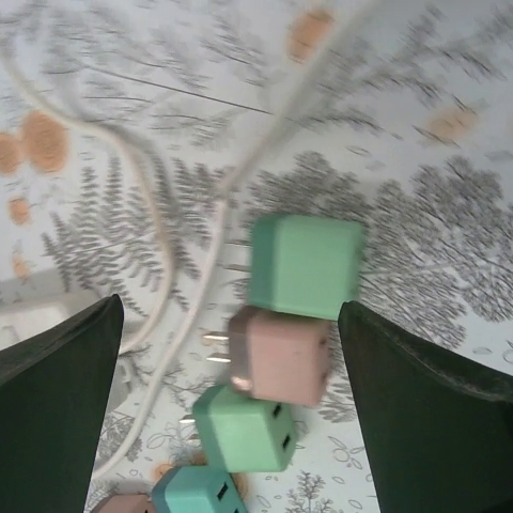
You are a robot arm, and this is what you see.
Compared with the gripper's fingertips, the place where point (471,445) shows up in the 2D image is lower.
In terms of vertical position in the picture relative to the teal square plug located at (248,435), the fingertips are further up.
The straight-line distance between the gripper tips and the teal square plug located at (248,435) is 9.4 cm.
